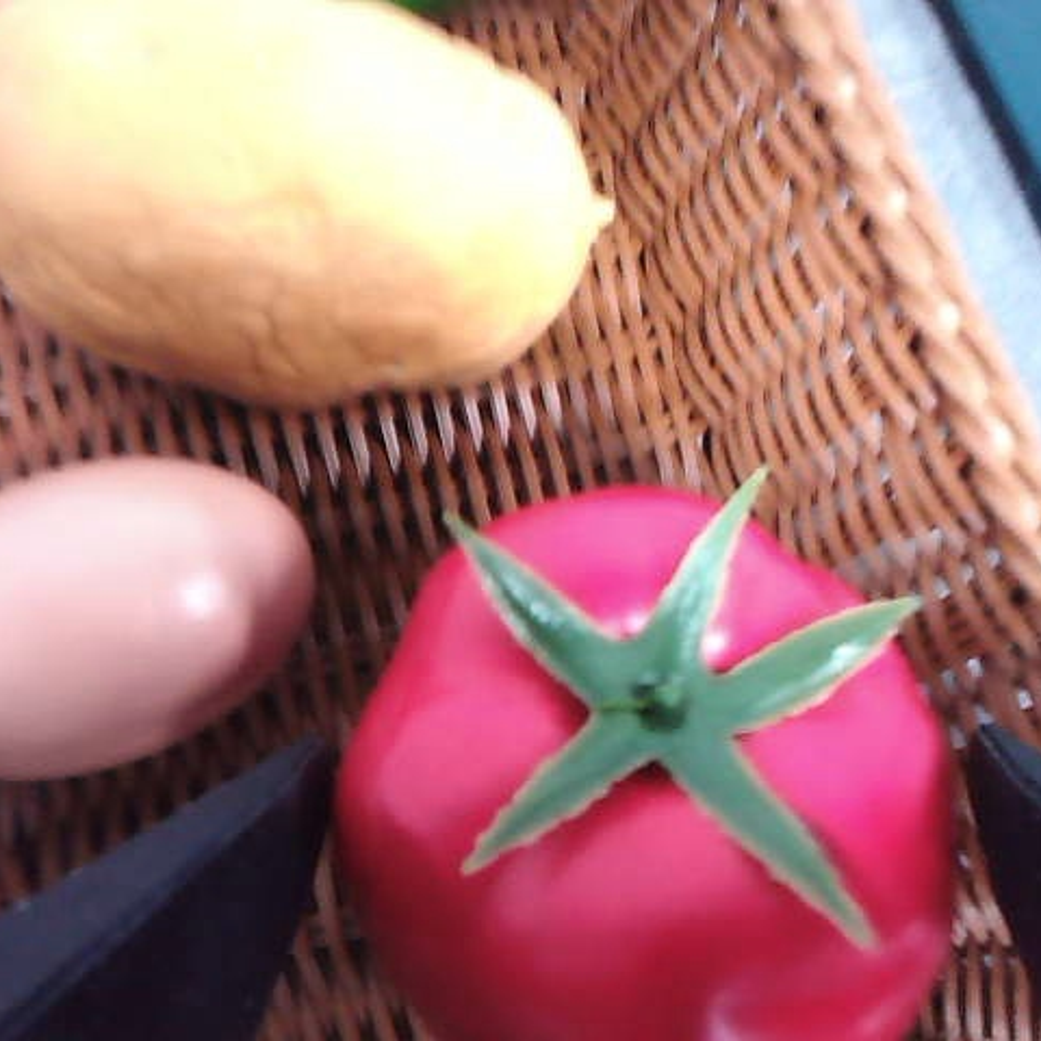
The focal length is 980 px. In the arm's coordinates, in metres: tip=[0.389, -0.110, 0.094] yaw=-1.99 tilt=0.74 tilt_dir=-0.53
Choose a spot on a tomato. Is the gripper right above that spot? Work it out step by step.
Tomato: at (630, 922)
Going straight down, the gripper lands at: (661, 758)
Gap right in the picture ~ -0.005 m
Gap up in the picture ~ -0.019 m
Picture right, in the arm's axes = (cos(yaw), sin(yaw)) = (cos(-1.99), sin(-1.99)) = (-0.407, -0.913)
Picture up, in the arm's axes = (-sin(yaw), cos(yaw)) = (0.913, -0.407)
Move = gap right * picture right + gap up * picture up = -0.005 * (-0.407, -0.913) + (-0.019) * (0.913, -0.407) = (-0.015, 0.012) m
New position = tip + move = (0.389, -0.110) + (-0.015, 0.012) = (0.374, -0.098) m
Distance to move = sqrt((-0.015)**2 + 0.012**2) = 0.019 m
Lined up (within 0.02 m)? 0.019 < 0.02, so yes
